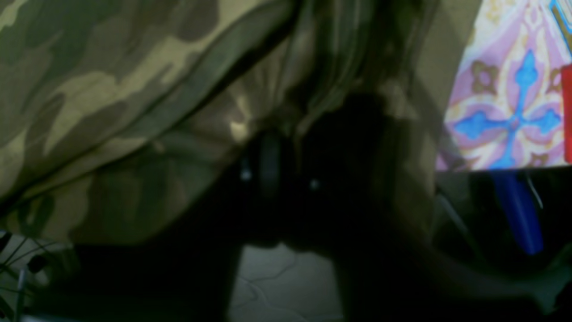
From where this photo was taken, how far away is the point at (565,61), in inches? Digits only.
4.3
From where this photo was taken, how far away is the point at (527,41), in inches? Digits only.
4.3
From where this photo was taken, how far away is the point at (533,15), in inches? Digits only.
4.1
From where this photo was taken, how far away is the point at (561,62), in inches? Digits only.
4.3
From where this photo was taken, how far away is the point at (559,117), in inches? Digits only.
4.7
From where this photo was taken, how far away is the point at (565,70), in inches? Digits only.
4.4
